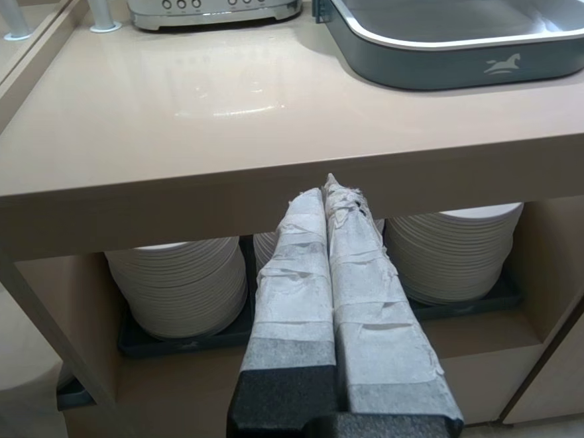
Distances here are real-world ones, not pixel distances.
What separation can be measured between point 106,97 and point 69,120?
64mm

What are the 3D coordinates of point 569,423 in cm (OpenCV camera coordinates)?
(70.2, 51.6, 105.5)

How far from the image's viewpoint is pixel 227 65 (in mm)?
611

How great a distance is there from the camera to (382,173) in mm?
443

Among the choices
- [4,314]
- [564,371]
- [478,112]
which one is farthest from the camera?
[564,371]

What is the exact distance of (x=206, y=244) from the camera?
666 millimetres

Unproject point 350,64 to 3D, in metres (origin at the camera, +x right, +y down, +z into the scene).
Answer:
(0.081, -0.210, 0.577)

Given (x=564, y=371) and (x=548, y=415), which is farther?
(x=548, y=415)

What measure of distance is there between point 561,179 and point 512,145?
99 mm

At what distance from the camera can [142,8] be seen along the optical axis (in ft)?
2.293

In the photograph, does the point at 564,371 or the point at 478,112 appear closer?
the point at 478,112

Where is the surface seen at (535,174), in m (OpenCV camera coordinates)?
(0.274, -0.050, 0.475)

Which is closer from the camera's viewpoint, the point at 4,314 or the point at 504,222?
the point at 504,222

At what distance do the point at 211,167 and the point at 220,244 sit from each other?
0.288 m

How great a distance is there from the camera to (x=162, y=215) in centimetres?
44.4

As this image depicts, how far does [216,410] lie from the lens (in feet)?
2.616

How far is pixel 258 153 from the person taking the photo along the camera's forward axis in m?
0.442

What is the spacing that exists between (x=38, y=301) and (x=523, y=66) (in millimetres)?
674

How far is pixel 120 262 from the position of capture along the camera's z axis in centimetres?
67.1

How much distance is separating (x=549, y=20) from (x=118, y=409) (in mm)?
956

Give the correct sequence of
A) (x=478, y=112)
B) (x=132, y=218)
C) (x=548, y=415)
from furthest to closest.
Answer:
(x=548, y=415), (x=478, y=112), (x=132, y=218)

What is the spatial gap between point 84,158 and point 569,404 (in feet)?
3.822

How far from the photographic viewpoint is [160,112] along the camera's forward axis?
1.693 ft
